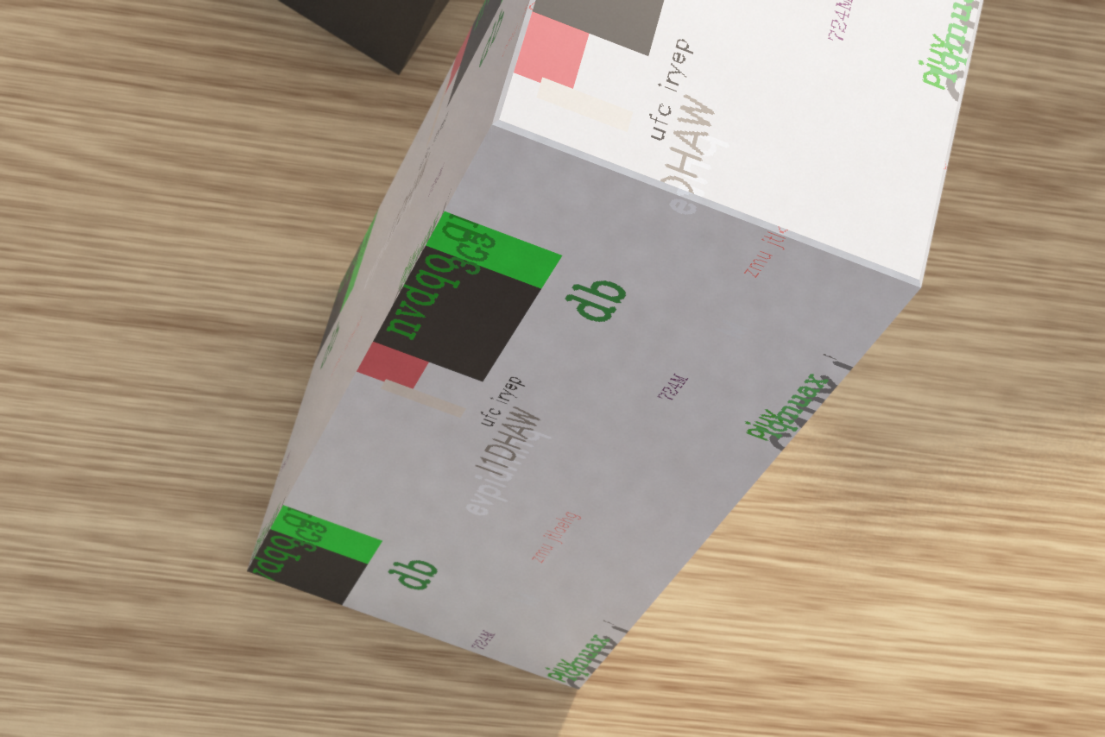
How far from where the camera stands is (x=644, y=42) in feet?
1.719

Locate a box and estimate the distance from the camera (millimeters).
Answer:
(609, 305), 547 millimeters

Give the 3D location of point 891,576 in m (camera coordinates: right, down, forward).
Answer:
(0.075, 0.046, 0.714)

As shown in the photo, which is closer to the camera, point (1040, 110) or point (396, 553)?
point (396, 553)

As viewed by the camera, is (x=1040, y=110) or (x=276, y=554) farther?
(x=1040, y=110)

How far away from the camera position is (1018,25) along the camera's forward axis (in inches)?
31.20

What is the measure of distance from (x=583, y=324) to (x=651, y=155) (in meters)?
0.048

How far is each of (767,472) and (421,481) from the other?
123 mm

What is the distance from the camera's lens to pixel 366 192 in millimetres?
718

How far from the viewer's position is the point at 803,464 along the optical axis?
0.720 metres

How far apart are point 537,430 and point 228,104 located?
161mm

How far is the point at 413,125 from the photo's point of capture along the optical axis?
72.9 centimetres

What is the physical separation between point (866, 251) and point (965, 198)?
252mm

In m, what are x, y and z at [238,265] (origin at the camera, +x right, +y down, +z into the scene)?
(-0.068, -0.022, 0.700)

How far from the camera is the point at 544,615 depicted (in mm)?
653

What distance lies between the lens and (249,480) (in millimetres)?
679

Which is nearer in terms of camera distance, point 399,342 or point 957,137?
point 399,342

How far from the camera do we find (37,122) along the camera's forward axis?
27.61 inches
